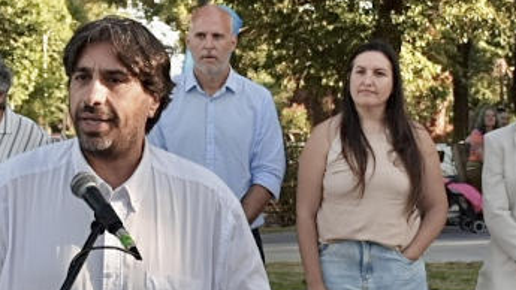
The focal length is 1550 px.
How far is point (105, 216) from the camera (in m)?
2.863
